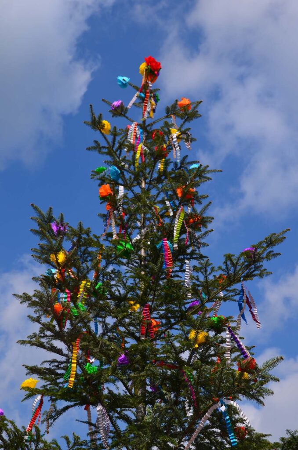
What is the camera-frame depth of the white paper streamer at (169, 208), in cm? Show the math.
Edges: (166, 200), (172, 216)
Physical size across the view ~ 33.3 cm
Apparent size = sqrt((172 - 166)**2 + (216 - 200)**2) = 17 px
Focal length ~ 450 px
Distance from the camera = focal length * physical size / apparent size = 450 * 33.3 / 17 = 881.5 cm
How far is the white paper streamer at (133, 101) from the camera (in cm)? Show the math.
Edges: (138, 92), (127, 108)
Physical size across the view ~ 44.9 cm
Apparent size = sqrt((138 - 127)**2 + (108 - 92)**2) = 19 px
Distance from the camera = focal length * physical size / apparent size = 450 * 44.9 / 19 = 1063.4 cm
